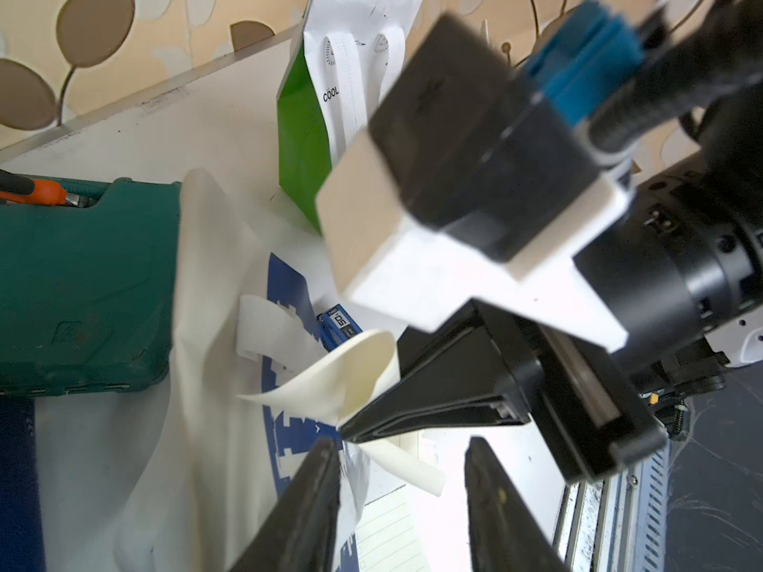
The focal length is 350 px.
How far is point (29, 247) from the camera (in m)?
0.298
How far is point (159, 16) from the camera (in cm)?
46.6
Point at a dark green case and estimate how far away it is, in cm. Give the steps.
Location: (37, 290)
Edge pixels: (39, 205), (39, 394)
Size in pixels = 394 − 205 = 189 px
Actual size ≈ 15.4 cm
Depth = focal length × actual size ÷ size in pixels = 350 × 15.4 ÷ 189 = 28.5 cm
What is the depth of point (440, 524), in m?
0.347
